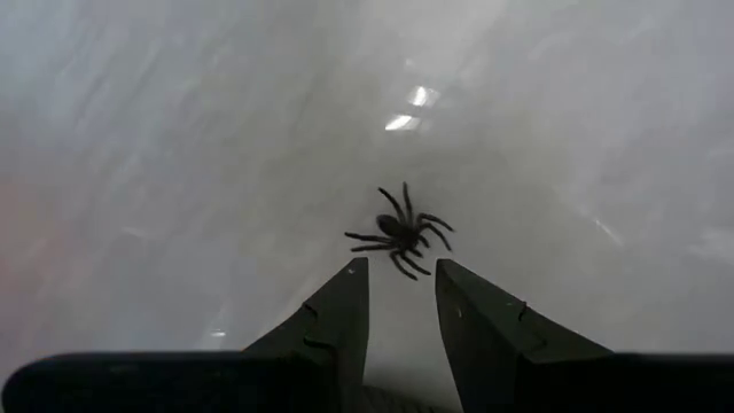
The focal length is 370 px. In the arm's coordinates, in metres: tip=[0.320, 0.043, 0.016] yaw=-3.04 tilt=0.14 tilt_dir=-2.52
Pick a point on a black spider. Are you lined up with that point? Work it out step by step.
Black spider: pixel (399, 233)
Where the gripper would land: (391, 247)
Gap right in the picture ≈ 0.002 m
Gap up in the picture ≈ 0.005 m
Picture right, in the arm's axes = (cos(yaw), sin(yaw)) = (cos(-3.04), sin(-3.04)) = (-0.995, -0.101)
Picture up, in the arm's axes = (-sin(yaw), cos(yaw)) = (0.101, -0.995)
Move = gap right × picture right + gap up × picture up = 0.002 × (-0.995, -0.101) + 0.005 × (0.101, -0.995) = (-0.001, -0.005) m
Target = tip + move = (0.320, 0.043) + (-0.001, -0.005) = (0.319, 0.038) m
Length of the move = √((-0.001)² + (-0.005)²) = 0.005 m
Lined up (within 0.02 m)? 0.005 < 0.02, so yes
